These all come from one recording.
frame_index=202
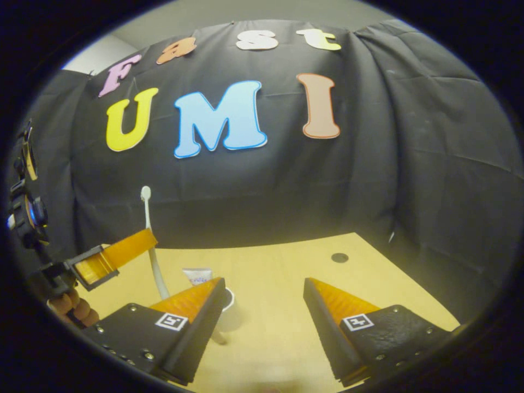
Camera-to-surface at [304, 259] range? 45 centimetres
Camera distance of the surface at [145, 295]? 30 centimetres
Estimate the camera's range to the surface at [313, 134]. 54 centimetres
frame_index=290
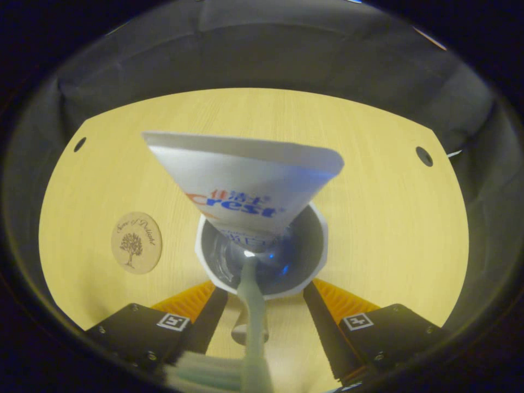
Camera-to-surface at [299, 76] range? 30 centimetres
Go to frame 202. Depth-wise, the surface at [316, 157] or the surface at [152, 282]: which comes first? the surface at [152, 282]
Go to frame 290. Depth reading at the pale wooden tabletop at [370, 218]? 18 centimetres
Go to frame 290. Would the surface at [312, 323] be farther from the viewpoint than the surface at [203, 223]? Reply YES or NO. YES
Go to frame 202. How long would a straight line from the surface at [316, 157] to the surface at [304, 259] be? 38 centimetres
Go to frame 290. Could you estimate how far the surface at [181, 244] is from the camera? 17 centimetres
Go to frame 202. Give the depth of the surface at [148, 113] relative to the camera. 53 centimetres
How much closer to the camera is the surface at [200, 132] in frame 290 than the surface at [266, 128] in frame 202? 31 centimetres
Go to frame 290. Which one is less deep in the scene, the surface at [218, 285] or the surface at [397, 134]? the surface at [218, 285]
